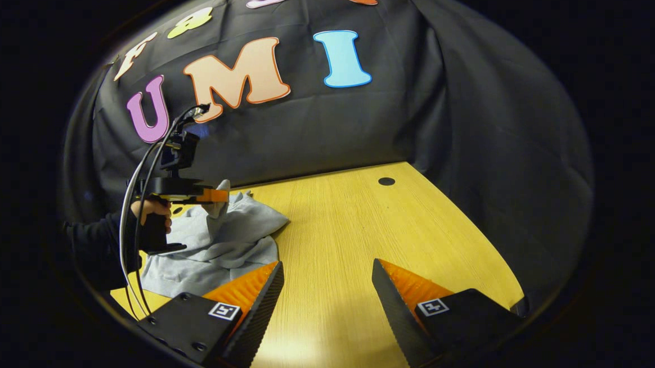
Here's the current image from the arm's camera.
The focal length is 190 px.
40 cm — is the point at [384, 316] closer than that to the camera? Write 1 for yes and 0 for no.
1
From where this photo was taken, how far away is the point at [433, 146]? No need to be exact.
about 68 cm
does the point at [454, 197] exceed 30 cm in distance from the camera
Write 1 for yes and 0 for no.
1
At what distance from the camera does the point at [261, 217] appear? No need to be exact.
about 45 cm
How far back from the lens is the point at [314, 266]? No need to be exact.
about 33 cm
